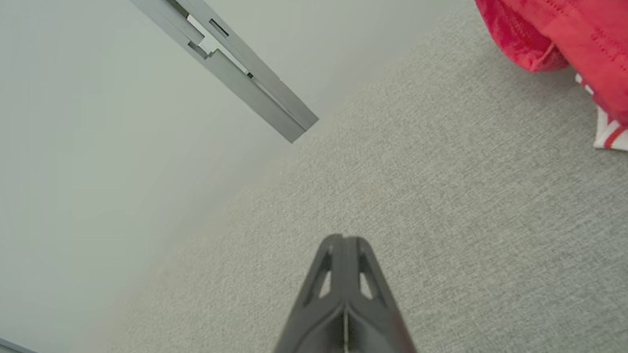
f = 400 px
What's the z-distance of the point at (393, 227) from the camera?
230 millimeters, roughly.
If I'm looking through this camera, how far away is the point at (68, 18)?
Depth: 434 millimeters.
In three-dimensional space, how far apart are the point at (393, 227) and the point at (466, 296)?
approx 66 millimeters
